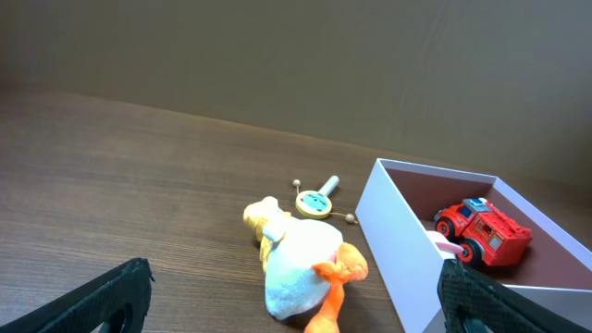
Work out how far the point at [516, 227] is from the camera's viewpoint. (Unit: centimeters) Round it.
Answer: 35 cm.
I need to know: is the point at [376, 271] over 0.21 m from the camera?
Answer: Yes.
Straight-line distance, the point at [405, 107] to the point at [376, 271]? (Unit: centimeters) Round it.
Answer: 38 cm.
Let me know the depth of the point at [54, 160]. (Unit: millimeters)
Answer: 381 mm.
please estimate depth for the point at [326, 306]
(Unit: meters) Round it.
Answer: 0.24 m.
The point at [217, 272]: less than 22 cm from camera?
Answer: No.
